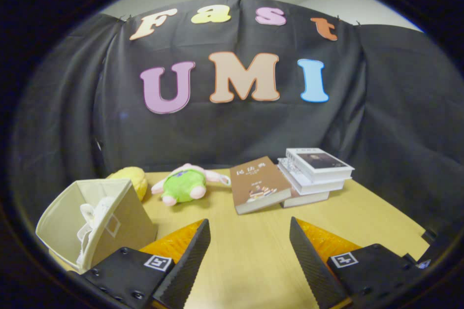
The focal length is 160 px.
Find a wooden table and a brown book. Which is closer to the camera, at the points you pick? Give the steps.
Wooden table: pixel (248, 253), depth ≈ 29.7 cm
Brown book: pixel (258, 185), depth ≈ 49.0 cm
Depths: 29.7 < 49.0
Answer: wooden table
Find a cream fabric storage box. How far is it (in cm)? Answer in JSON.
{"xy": [122, 223], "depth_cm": 18.9}
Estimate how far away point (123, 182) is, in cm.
24.9
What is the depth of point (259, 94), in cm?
78.8
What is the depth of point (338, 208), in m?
0.437
